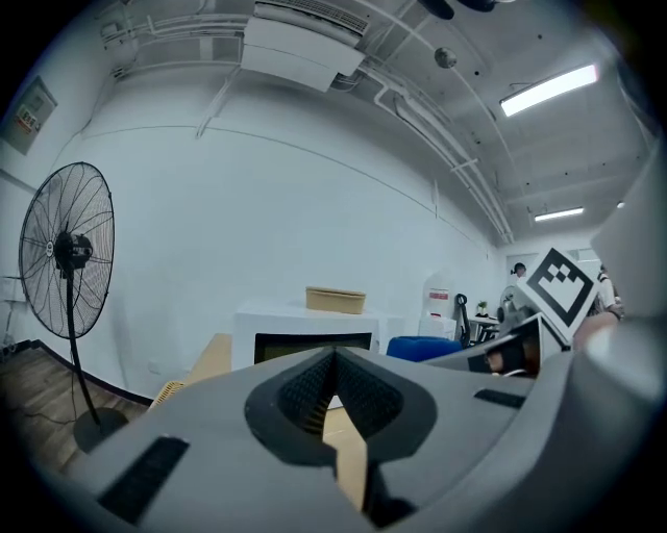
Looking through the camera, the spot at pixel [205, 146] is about 0.86 meters away.
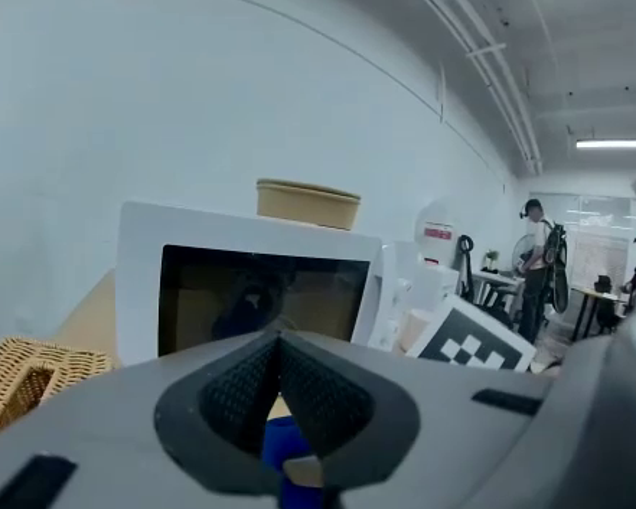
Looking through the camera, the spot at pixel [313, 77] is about 1.00 meters away.
